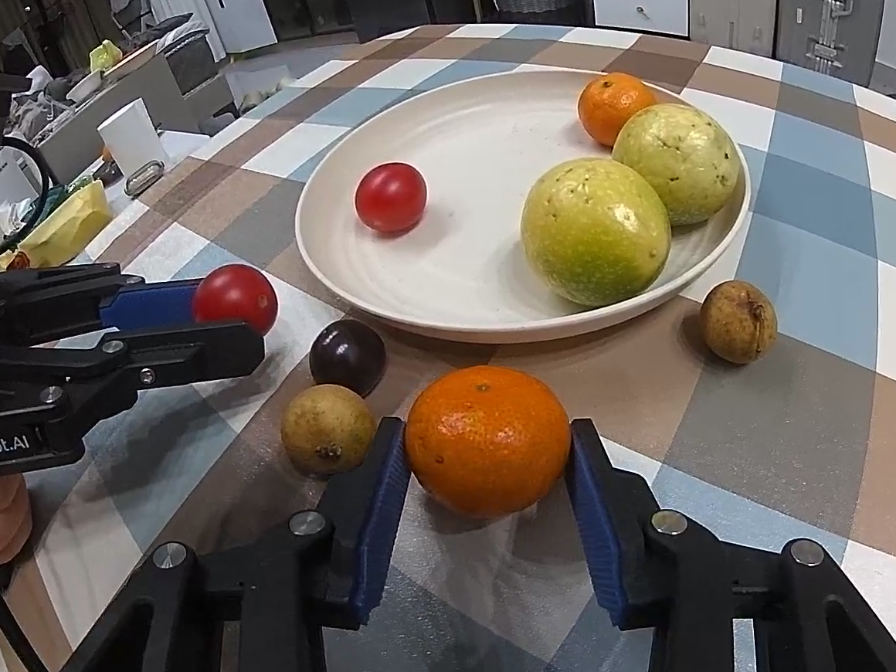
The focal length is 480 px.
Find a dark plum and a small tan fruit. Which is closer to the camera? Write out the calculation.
Dark plum: at (348, 356), depth ≈ 13.2 cm
Small tan fruit: at (325, 440), depth ≈ 11.1 cm
Compare the depths: 11.1 < 13.2
Closer to the camera: small tan fruit
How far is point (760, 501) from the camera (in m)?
0.100
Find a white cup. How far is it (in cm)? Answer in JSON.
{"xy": [128, 140], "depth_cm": 48.6}
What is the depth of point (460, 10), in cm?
210.1
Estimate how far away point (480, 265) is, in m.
0.167
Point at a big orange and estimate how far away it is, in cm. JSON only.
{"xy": [486, 442], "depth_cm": 9.5}
